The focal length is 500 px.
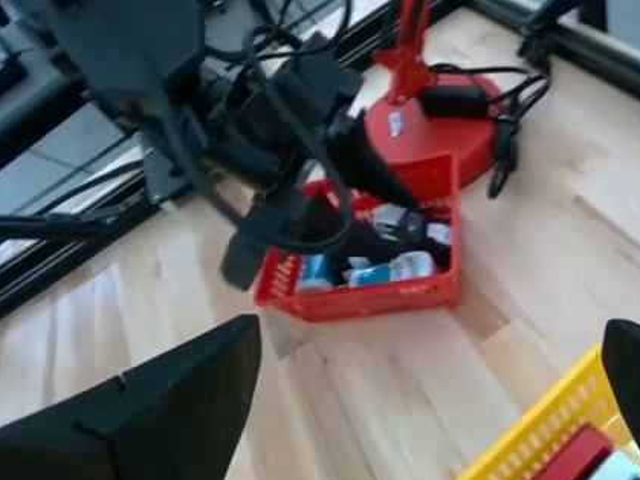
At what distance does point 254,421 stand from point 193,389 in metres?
0.317

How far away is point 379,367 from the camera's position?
0.350 meters

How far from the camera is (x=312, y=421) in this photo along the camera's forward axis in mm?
351

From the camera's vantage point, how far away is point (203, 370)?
8.4 cm

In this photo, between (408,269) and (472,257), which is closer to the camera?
(408,269)

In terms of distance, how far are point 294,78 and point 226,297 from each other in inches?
9.79

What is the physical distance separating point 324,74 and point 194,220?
1.048 feet

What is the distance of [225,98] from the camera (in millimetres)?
302

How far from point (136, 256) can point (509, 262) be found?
1.351 feet

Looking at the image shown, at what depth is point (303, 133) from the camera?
0.934ft

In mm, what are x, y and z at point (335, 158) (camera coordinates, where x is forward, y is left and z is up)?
(357, -12, 58)

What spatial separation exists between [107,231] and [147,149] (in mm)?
120

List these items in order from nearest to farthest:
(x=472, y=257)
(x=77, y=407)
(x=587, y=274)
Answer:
(x=77, y=407) → (x=587, y=274) → (x=472, y=257)

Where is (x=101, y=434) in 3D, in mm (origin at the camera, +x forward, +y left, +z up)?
(62, 26, -23)

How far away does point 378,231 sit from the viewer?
36.6 cm

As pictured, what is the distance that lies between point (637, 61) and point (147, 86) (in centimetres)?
36.8

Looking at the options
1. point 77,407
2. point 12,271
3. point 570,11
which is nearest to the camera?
point 77,407

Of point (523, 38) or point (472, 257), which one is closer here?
point (472, 257)

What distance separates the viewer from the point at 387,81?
21.75 inches

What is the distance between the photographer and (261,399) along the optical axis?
1.256 ft

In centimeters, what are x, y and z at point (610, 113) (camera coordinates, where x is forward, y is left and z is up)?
(37.8, -23.7, 10.4)

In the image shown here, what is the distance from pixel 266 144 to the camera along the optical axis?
1.014 ft
